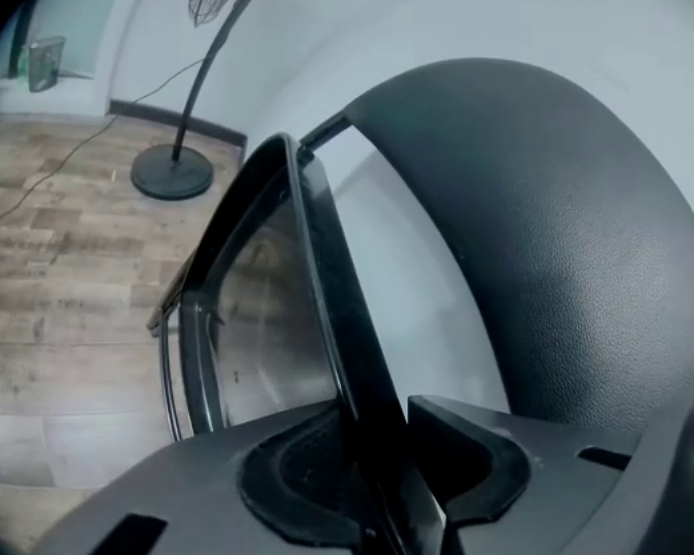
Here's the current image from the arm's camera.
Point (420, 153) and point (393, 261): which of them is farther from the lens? point (393, 261)
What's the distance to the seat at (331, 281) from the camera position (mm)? 102
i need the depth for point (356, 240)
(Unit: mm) 261
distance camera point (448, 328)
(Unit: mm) 161
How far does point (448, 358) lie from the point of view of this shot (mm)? 156
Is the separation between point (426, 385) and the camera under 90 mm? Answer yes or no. No.
